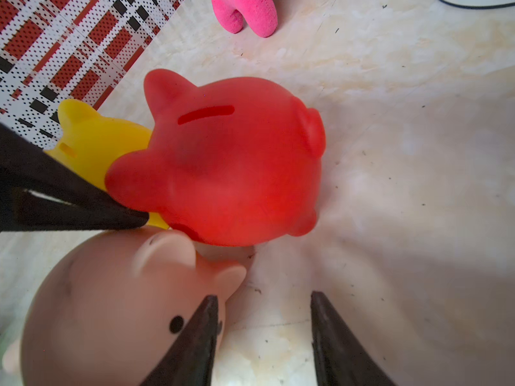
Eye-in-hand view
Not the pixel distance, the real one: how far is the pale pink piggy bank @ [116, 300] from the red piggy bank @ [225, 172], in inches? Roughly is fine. 3 in
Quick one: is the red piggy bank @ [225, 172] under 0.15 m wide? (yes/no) yes
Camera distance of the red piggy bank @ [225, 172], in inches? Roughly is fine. 4 in
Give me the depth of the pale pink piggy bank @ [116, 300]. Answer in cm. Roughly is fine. 10 cm
